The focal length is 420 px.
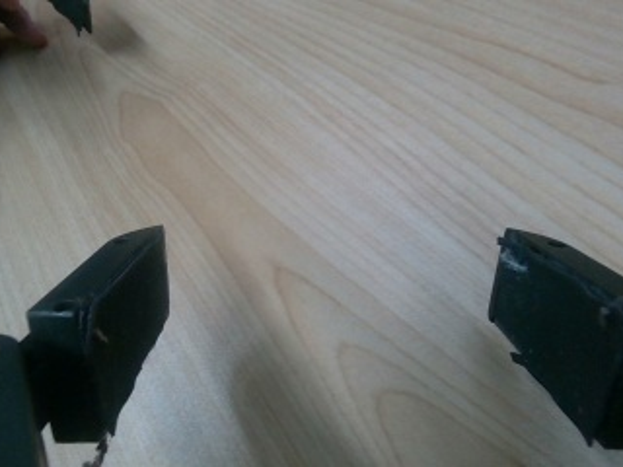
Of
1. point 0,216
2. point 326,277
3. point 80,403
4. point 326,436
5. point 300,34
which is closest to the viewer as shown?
point 80,403

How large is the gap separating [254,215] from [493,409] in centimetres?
8.9

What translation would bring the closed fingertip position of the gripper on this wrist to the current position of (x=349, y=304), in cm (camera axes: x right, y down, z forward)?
(0.8, 1.4, 0.8)

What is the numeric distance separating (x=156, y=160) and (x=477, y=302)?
126mm

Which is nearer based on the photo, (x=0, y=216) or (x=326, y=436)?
(x=326, y=436)

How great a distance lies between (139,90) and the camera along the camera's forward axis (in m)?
0.193

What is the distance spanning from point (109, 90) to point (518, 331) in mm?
198

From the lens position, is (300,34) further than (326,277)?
Yes

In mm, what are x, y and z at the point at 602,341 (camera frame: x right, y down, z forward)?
(43, 16, 65)

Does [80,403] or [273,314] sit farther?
[273,314]

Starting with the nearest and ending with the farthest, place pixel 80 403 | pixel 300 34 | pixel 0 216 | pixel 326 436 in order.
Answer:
pixel 80 403 → pixel 326 436 → pixel 0 216 → pixel 300 34

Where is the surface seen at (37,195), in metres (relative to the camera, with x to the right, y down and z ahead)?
(-0.111, -0.015, 0.165)

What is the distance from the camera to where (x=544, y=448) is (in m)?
0.095

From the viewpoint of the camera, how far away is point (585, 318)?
69mm

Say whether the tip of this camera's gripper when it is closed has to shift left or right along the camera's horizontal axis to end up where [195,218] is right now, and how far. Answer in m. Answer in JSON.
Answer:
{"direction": "left", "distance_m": 0.043}

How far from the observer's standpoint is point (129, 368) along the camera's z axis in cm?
7.2

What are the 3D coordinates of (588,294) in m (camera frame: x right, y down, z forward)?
(0.043, 0.009, 0.068)

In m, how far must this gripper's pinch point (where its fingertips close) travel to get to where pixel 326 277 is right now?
0.015

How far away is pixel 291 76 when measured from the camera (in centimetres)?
18.1

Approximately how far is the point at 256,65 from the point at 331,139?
6.2 cm

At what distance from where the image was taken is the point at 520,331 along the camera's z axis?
0.278 ft

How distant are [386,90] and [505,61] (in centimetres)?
4.6

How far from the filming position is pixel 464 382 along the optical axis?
0.344 feet

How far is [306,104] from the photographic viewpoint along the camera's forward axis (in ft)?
0.558

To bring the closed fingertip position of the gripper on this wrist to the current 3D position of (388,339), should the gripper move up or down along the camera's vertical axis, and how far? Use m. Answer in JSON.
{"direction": "down", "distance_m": 0.022}

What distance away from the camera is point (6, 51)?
0.774 ft
